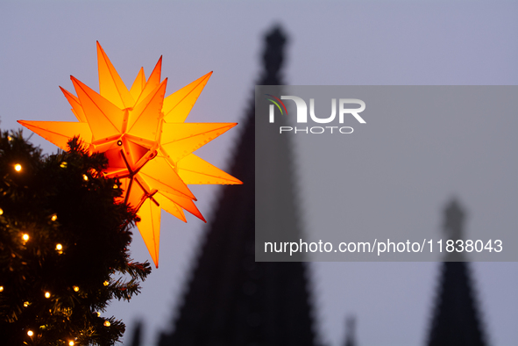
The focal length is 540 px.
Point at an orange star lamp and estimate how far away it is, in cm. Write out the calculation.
Pixel: (143, 142)
Edge pixels: (73, 77), (204, 219)
Size in the image = sqrt((204 - 73)^2 + (219 - 77)^2) = 193 px
Physical size: about 56.0 cm
Distance = focal length * physical size / size in the image = 540 * 56.0 / 193 = 156.7 cm
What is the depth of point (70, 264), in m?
1.345
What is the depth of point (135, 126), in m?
1.532
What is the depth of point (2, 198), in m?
1.241
